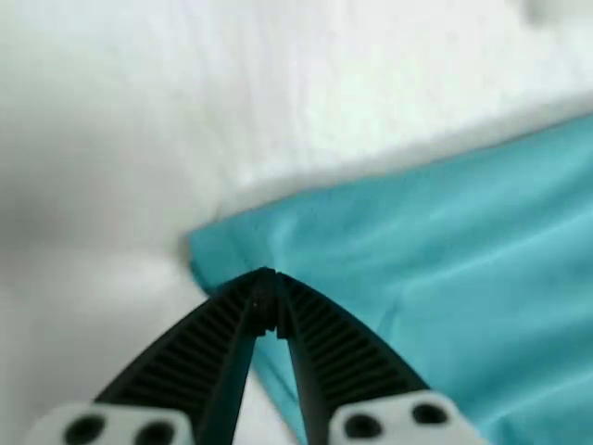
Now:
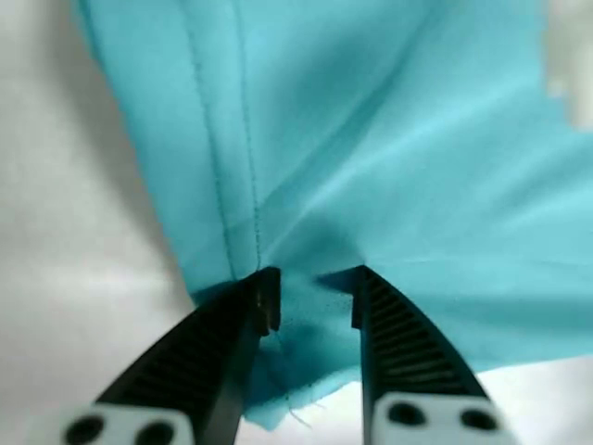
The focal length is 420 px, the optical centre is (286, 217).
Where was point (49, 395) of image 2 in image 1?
out of view
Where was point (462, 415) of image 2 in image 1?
on the gripper
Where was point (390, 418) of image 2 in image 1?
on the gripper
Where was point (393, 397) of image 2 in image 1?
on the gripper
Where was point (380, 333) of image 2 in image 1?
on the gripper
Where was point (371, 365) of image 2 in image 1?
on the gripper
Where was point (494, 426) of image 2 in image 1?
on the gripper
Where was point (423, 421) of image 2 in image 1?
on the gripper
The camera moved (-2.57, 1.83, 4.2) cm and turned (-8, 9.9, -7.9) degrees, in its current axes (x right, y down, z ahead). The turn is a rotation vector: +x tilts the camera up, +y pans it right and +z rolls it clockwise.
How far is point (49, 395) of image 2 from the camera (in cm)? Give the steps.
Same point in image 1: out of view, so can't triangulate
Depth ~ 15.2 cm
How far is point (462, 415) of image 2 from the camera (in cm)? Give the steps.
Same point in image 1: it moves with the camera, so can't triangulate
Depth ~ 7.5 cm
